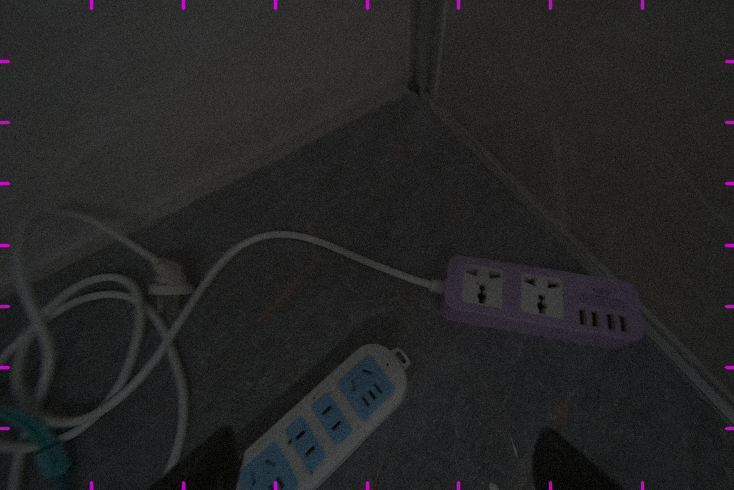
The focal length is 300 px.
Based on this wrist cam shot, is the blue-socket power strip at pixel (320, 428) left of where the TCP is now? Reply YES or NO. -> YES
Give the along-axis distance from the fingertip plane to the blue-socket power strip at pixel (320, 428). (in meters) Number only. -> 0.089
